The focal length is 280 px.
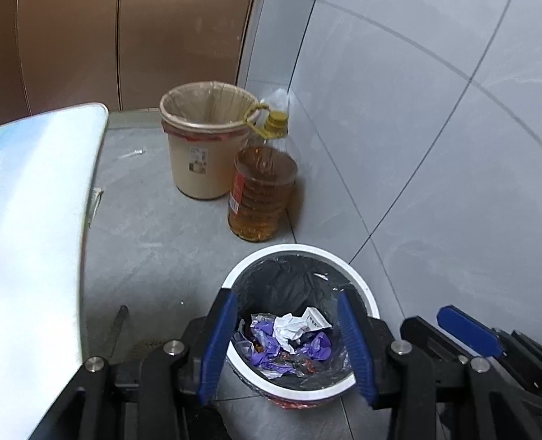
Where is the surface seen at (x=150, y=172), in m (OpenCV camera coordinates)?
(-0.406, -0.159, 0.860)

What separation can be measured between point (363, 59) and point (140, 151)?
31.98 inches

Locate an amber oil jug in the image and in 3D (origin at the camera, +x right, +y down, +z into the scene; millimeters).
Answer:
[262, 194], at (-19, -59, 635)

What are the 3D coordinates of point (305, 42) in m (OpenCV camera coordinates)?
(0.092, -0.512, 0.676)

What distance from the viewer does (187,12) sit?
688mm

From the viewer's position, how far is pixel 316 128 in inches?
25.42

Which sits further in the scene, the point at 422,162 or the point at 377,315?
the point at 377,315

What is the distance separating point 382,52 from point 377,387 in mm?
480

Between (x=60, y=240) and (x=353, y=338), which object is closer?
(x=353, y=338)

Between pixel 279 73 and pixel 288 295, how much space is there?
0.653m

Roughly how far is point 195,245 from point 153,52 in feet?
2.242

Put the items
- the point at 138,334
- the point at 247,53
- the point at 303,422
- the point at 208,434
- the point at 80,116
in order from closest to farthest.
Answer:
1. the point at 80,116
2. the point at 208,434
3. the point at 303,422
4. the point at 138,334
5. the point at 247,53

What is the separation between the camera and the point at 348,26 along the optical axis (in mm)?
458

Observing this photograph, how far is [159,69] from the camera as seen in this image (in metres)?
0.829

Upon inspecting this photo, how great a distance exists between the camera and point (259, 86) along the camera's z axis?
0.806 m

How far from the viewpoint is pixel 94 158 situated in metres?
0.223

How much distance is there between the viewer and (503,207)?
0.679ft

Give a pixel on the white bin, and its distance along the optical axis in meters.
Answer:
(364, 286), 0.423 meters

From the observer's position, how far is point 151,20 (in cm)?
67.8
